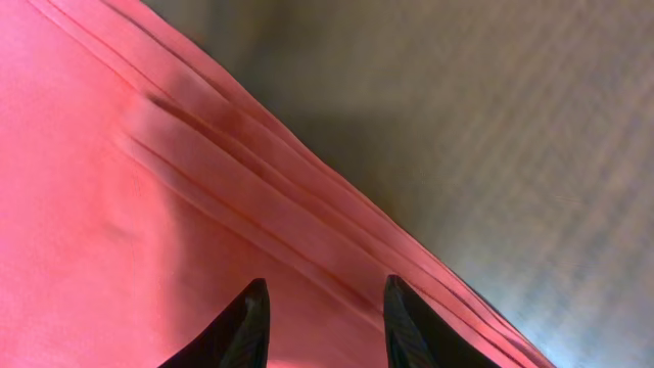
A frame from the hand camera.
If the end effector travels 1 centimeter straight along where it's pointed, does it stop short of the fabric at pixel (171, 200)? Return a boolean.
true
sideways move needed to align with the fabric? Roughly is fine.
5 centimeters to the left
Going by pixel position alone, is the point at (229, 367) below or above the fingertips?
below
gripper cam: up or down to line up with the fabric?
up
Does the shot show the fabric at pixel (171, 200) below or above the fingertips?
above
